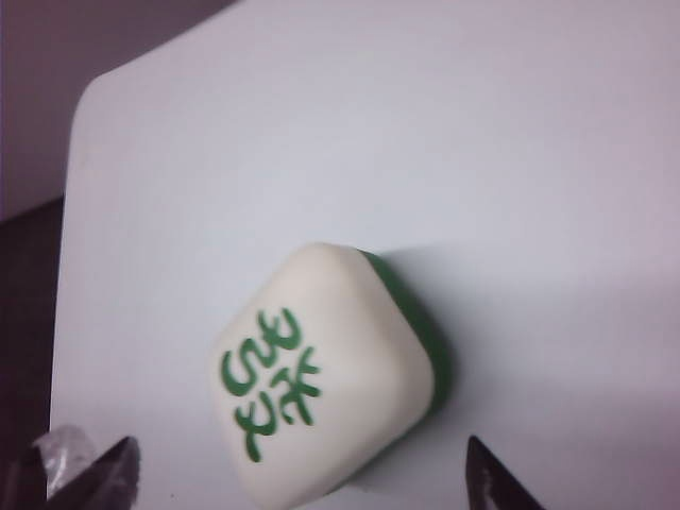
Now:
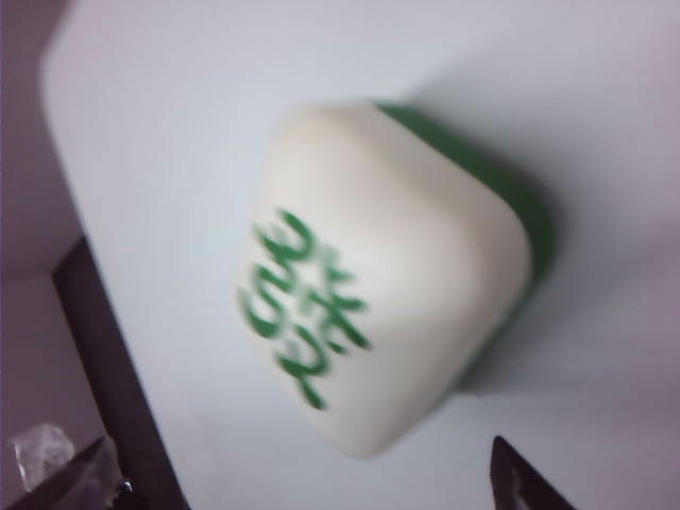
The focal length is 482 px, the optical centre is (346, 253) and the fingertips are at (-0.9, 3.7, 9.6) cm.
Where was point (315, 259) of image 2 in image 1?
[295, 350]
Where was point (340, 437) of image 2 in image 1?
[260, 490]
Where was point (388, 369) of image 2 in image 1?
[318, 444]
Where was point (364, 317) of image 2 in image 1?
[316, 401]
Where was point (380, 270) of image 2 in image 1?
[338, 373]
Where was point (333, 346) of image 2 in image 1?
[284, 416]
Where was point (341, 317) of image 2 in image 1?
[299, 396]
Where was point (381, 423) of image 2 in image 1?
[296, 486]
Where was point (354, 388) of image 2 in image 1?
[288, 452]
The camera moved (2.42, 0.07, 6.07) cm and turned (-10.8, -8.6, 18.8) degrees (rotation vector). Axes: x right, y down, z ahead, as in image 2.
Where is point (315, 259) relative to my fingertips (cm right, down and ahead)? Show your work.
Match in image 1: (295, 350)
Lens distortion: small
With the camera's turn undone = (295, 350) rotated by (10.8, 8.6, -18.8) degrees = (385, 259)
Disparity in x = 385 − 315 = 70 px
Pixels from centre = 385 − 346 = 39 px
Depth = (focal length × move right − pixels from centre × move ahead) ÷ disparity = (482 × 2.42 − 39 × 6.07) ÷ 70 = (1166.44 − 236.73) ÷ 70 = 929.71 ÷ 70 = 13.3 cm
Right of the camera = (x − centre x) × depth ÷ focal length = (315 − 346) × 13.3 ÷ 482 = -0.9 cm
Down from the camera = (y − centre y) × depth ÷ focal length = (259 − 253) × 13.3 ÷ 482 = 0.2 cm
Offset = (right, down, depth) − fingertips = (-0.9, 0.2, 13.3) − (-0.9, 3.7, 9.6) = (0.0, -3.5, 3.7) cm
Between the fingers? no
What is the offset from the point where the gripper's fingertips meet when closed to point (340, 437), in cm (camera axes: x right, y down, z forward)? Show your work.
Match in image 1: (260, 490)
Lens distortion: small
With the camera's turn undone = (260, 490) rotated by (10.8, 8.6, -18.8) degrees = (396, 388)
Disparity in x = 396 − 340 = 56 px
Pixels from centre = 396 − 346 = 50 px
Depth = (focal length × move right − pixels from centre × move ahead) ÷ disparity = (482 × 2.42 − 50 × 6.07) ÷ 56 = (1166.44 − 303.5) ÷ 56 = 862.94 ÷ 56 = 15.4 cm
Right of the camera = (x − centre x) × depth ÷ focal length = (340 − 346) × 15.4 ÷ 482 = -0.2 cm
Down from the camera = (y − centre y) × depth ÷ focal length = (437 − 253) × 15.4 ÷ 482 = 5.9 cm
Offset = (right, down, depth) − fingertips = (-0.2, 5.9, 15.4) − (-0.9, 3.7, 9.6) = (0.7, 2.2, 5.8) cm
Between the fingers? no
